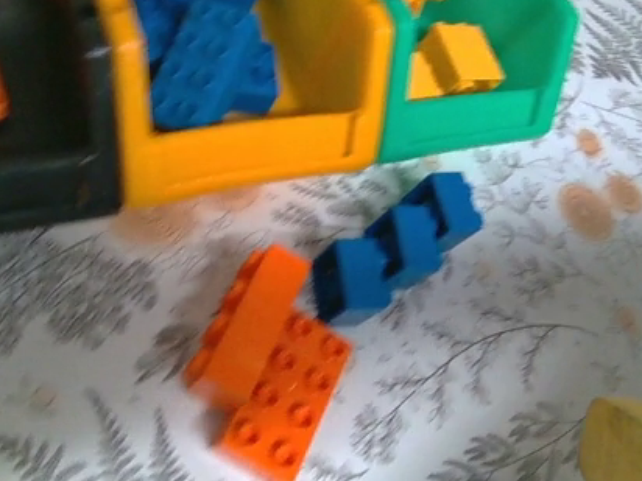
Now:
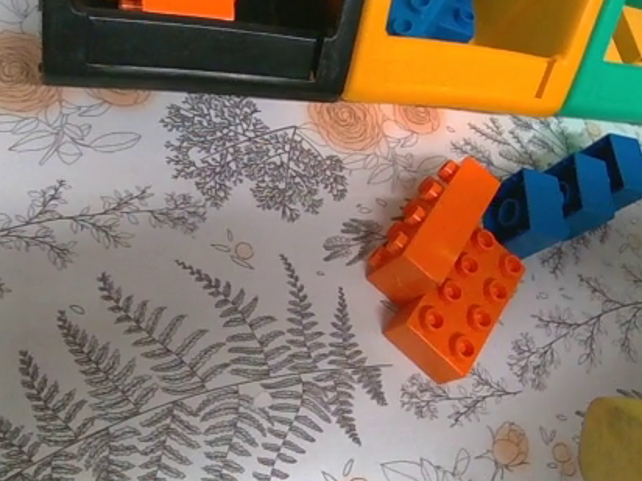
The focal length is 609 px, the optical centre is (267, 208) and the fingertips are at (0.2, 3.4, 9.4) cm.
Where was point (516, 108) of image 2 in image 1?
[327, 169]
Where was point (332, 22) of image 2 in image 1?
[90, 140]
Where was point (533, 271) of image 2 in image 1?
[372, 334]
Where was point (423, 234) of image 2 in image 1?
[224, 346]
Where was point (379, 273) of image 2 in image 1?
[197, 384]
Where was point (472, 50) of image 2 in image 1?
[262, 126]
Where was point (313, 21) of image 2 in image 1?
[80, 131]
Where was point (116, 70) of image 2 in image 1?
out of view
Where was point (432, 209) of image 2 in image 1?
[233, 315]
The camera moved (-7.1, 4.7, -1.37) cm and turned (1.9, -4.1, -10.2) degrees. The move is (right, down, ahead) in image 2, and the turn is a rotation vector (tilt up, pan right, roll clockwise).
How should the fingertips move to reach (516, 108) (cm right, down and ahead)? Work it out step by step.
In image 1: (327, 169)
Lens distortion: small
Without the rotation = (327, 169) rotated by (-1.9, 4.1, 10.2) degrees = (375, 204)
Shift in x = 375 − 516 = -141 px
Pixels from centre = 375 − 267 = 108 px
Depth = (focal length × move right − pixels from centre × move ahead) / shift = (609 × (-7.1) − 108 × (-1.37)) / (-141) = (-4323.9 − (-147.96)) / (-141) = -4175.94 / (-141) = 29.6 cm
Right of the camera = (x − centre x) × depth / focal length = (516 − 267) × 29.6 / 609 = 12.1 cm
Down from the camera = (y − centre y) × depth / focal length = (108 − 208) × 29.6 / 609 = -4.9 cm
Offset = (right, down, depth) − fingertips = (12.1, -4.9, 29.6) − (0.2, 3.4, 9.4) = (11.9, -8.3, 20.2) cm
Would the fingertips close on that exact spot? no
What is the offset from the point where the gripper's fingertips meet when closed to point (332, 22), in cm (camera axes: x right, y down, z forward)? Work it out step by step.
In image 1: (90, 140)
Lens distortion: small
Without the rotation = (90, 140) rotated by (-1.9, 4.1, 10.2) degrees = (149, 135)
Shift in x = 149 − 332 = -183 px
Pixels from centre = 149 − 267 = -118 px
Depth = (focal length × move right − pixels from centre × move ahead) / shift = (609 × (-7.1) − (-118) × (-1.37)) / (-183) = (-4323.9 − 161.66) / (-183) = -4485.56 / (-183) = 24.5 cm
Right of the camera = (x − centre x) × depth / focal length = (332 − 267) × 24.5 / 609 = 2.6 cm
Down from the camera = (y − centre y) × depth / focal length = (22 − 208) × 24.5 / 609 = -7.5 cm
Offset = (right, down, depth) − fingertips = (2.6, -7.5, 24.5) − (0.2, 3.4, 9.4) = (2.4, -10.9, 15.1) cm
Would the fingertips close on that exact spot? no
